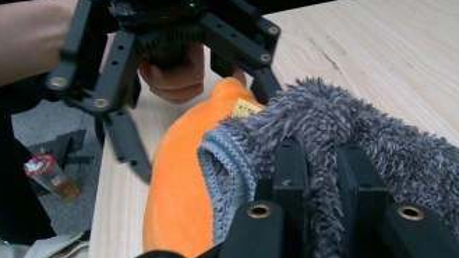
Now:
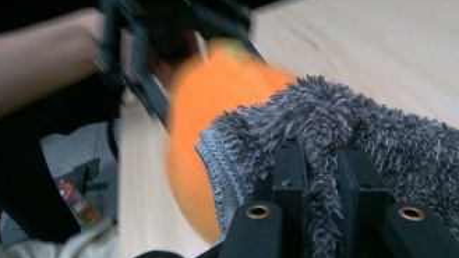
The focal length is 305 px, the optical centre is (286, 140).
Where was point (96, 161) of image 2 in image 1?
[82, 132]
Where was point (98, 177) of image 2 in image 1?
[81, 150]
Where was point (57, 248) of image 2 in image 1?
[17, 255]
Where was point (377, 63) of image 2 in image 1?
[400, 96]
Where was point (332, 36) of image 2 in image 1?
[352, 54]
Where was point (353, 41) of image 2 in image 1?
[375, 63]
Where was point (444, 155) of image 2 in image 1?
moved
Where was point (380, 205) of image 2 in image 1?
on the gripper
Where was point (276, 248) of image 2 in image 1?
on the gripper
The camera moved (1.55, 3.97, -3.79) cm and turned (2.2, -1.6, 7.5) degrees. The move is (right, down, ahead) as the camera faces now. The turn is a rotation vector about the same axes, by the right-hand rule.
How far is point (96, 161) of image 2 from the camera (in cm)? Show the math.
Match in image 1: (82, 132)
Lens distortion: small
Corrected for the turn = (82, 132) rotated by (-2.2, 1.6, -7.5) degrees = (95, 169)
Parallax in y = 169 - 161 = 8 px, too small to triangulate
Depth by eye ≈ 147.8 cm
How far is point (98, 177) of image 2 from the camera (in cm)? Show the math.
Match in image 1: (81, 150)
Lens distortion: small
Corrected for the turn = (81, 150) rotated by (-2.2, 1.6, -7.5) degrees = (96, 187)
Parallax in y = 187 - 177 = 10 px
Pixels from centre = 187 - 140 = 47 px
Depth = (focal length * move down - pixels from centre * move ahead) / parallax = (305 * 3.97 - 47 * (-3.79)) / 10 = (1210.85 - (-178.13)) / 10 = 1388.98 / 10 = 138.9 cm
